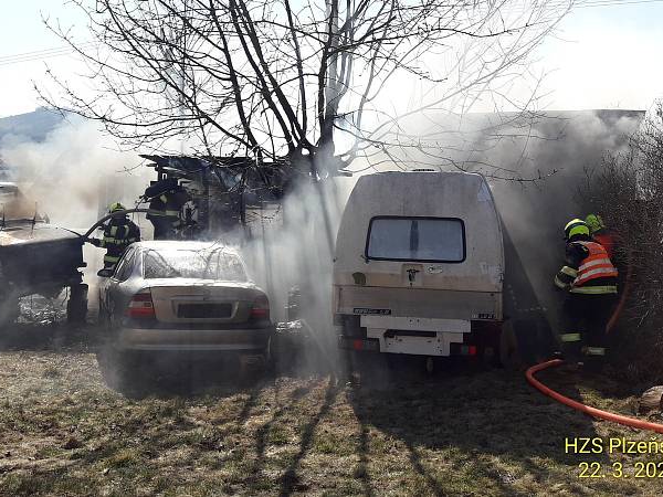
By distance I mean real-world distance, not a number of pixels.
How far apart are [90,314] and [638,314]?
833 cm

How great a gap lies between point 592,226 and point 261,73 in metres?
4.38

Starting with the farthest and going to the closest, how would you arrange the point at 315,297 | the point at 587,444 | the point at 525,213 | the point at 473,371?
the point at 525,213 > the point at 315,297 > the point at 473,371 > the point at 587,444

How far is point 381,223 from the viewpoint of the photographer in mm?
7942

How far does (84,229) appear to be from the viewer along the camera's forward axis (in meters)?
31.0

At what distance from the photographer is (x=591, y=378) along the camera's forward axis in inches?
311

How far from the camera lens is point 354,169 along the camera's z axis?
13.4 metres

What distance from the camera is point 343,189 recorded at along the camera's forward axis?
12968 millimetres

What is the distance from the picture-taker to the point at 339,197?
1154 cm

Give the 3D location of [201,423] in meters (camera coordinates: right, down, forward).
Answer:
(-1.08, 1.46, 6.15)

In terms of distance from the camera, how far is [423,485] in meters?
4.67

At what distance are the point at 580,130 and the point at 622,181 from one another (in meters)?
3.17

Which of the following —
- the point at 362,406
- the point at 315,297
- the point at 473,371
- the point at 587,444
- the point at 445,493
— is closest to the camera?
the point at 445,493

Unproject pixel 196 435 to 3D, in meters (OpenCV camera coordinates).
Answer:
(-1.05, 1.46, 5.73)

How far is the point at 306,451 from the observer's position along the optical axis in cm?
540

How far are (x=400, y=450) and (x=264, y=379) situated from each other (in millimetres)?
2754

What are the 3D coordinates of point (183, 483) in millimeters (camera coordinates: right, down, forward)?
(-946, 1506, 4721)

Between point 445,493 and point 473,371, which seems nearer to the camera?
point 445,493

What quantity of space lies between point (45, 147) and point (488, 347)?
35723 millimetres

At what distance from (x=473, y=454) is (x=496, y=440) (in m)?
0.39

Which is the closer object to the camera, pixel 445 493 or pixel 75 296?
pixel 445 493

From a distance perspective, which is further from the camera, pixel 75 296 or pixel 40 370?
pixel 75 296

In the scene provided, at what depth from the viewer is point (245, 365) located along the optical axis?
8045 millimetres
